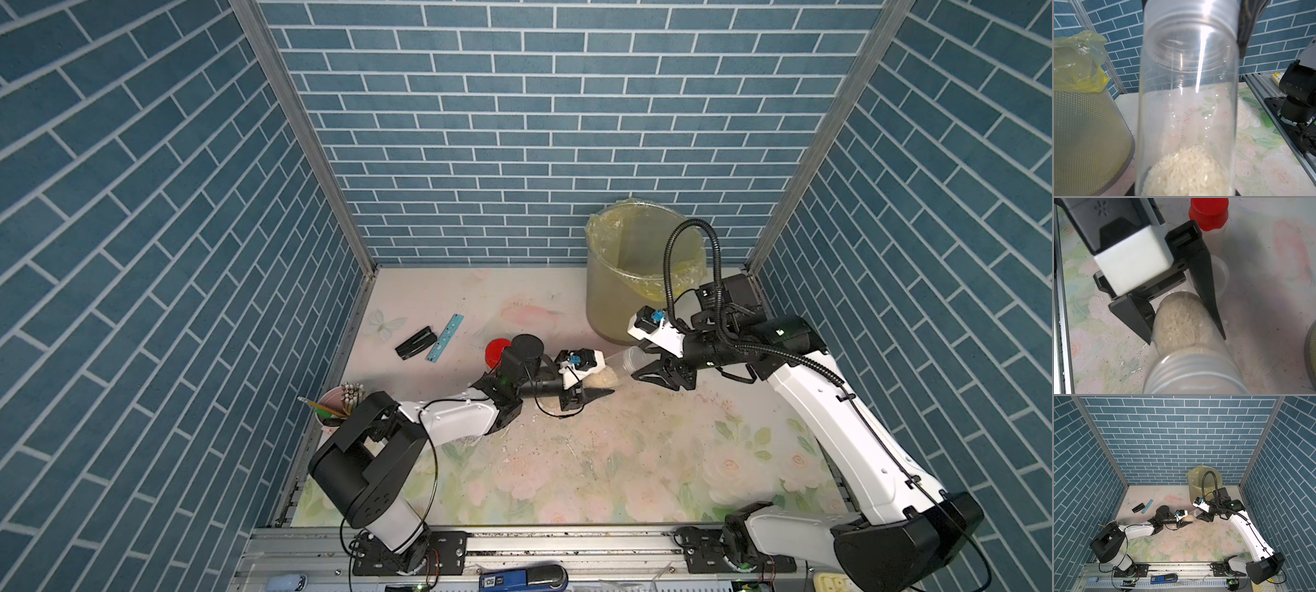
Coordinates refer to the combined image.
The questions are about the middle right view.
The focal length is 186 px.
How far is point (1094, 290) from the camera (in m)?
0.40
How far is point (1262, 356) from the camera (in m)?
0.37
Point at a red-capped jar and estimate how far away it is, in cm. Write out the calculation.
Position in the image: (1208, 207)
Endpoints: (1188, 217), (1226, 222)
Size in the image = sqrt((1226 - 1188)^2 + (222 - 217)^2) = 38 px
Physical size: about 6.8 cm
Distance = focal length * physical size / size in the image = 186 * 6.8 / 38 = 33.3 cm
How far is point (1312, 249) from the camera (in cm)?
45.6
